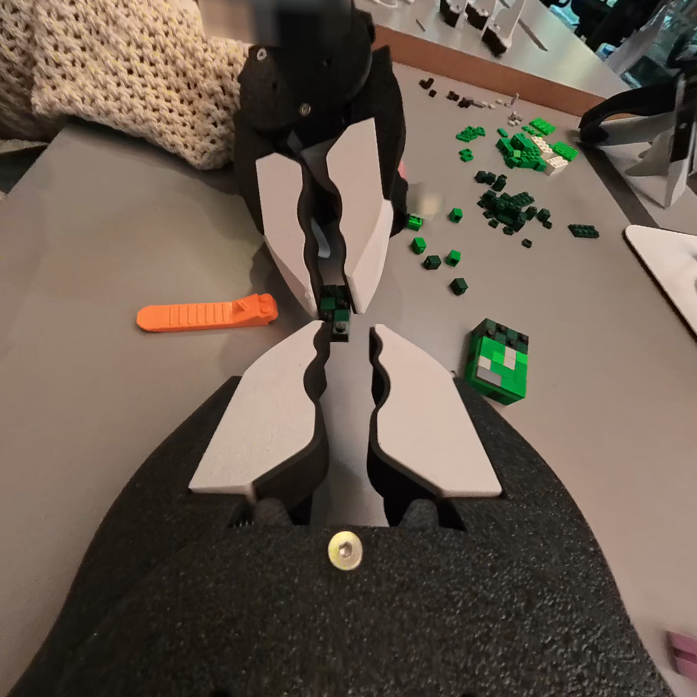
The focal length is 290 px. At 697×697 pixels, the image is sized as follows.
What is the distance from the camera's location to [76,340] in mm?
151

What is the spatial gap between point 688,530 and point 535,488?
0.701 feet

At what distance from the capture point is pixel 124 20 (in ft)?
0.651

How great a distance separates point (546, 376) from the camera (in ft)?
0.686

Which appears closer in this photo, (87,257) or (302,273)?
(302,273)

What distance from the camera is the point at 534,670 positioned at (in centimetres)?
3.8

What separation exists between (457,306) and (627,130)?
440 mm

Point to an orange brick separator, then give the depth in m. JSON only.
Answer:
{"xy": [207, 313], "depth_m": 0.168}

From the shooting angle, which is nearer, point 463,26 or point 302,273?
point 302,273

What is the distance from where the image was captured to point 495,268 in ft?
0.835

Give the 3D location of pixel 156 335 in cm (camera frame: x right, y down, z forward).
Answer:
(-10.6, -0.7, 16.1)

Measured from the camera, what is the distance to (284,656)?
1.53 inches

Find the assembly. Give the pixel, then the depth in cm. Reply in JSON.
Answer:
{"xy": [335, 313], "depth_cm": 15.1}

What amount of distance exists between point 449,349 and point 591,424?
0.352ft

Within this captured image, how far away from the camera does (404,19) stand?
1.408 feet

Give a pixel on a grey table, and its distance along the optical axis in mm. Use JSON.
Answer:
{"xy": [94, 245], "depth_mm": 179}

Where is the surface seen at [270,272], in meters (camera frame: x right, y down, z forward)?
(-0.053, -0.052, 0.199)

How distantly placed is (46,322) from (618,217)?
1.758 ft

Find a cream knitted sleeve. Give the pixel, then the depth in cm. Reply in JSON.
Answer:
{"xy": [113, 75], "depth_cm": 20.6}

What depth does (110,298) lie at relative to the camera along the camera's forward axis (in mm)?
166

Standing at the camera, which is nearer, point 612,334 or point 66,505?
point 66,505
